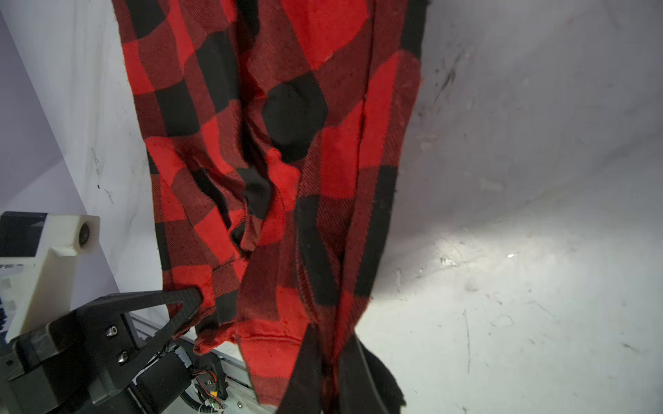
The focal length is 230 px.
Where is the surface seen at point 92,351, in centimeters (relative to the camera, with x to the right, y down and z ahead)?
(-17.6, 10.6, 17.4)

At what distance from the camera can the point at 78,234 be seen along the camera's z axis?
18.8 cm

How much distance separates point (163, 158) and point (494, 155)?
0.227 m

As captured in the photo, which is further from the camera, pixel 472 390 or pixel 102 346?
pixel 102 346

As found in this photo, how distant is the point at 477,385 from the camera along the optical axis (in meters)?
0.148

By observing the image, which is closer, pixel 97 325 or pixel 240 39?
pixel 240 39

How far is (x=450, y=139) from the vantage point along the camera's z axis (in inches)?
4.68

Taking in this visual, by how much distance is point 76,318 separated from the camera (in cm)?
17.4

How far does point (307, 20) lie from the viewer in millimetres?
119

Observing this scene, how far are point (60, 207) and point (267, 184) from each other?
618 millimetres

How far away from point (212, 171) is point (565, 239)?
218 mm

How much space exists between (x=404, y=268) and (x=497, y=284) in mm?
49

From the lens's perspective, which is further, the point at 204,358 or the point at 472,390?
the point at 204,358

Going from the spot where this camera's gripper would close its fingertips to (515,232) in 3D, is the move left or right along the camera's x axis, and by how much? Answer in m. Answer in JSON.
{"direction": "right", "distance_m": 0.094}

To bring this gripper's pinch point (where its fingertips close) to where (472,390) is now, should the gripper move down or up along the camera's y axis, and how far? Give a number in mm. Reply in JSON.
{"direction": "down", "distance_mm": 64}

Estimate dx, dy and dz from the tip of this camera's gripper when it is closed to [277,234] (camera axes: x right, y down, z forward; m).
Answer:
(-0.030, -0.031, 0.051)

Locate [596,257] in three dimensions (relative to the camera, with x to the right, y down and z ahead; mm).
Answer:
(119, 24, 103)

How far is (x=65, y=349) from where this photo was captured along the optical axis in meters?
0.156

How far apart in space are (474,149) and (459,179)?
0.050 ft

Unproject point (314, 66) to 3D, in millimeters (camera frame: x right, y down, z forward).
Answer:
(-7, -66, 123)

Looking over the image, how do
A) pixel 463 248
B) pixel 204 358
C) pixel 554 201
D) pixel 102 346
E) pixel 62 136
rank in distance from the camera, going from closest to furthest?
pixel 554 201, pixel 463 248, pixel 102 346, pixel 204 358, pixel 62 136

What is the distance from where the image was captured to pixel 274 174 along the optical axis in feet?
0.464

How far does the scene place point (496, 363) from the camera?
0.452ft

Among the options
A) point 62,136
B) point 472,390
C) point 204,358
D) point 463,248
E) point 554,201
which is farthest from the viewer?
point 62,136

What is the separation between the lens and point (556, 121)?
98mm

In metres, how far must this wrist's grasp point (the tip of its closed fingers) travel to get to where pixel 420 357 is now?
0.109

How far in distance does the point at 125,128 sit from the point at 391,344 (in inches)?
14.84
